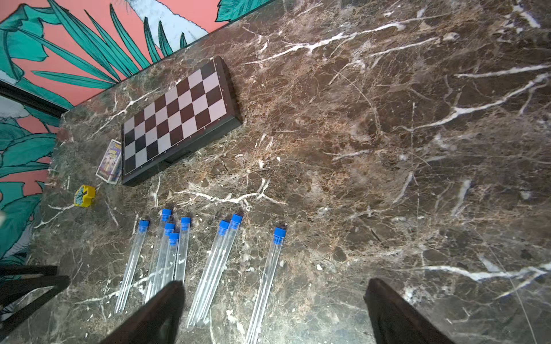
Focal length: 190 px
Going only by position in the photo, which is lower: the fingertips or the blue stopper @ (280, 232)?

the fingertips

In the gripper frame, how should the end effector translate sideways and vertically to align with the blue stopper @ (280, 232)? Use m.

right 0.009; down 0.098

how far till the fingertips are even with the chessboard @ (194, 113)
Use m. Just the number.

0.309

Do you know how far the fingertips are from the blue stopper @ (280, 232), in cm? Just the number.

17.7

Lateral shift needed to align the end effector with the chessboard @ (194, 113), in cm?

left 15.1

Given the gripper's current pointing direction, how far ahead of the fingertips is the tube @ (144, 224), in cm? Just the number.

23.4

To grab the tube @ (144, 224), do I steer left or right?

left

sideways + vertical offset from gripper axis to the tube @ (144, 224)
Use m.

left 0.253; down 0.158

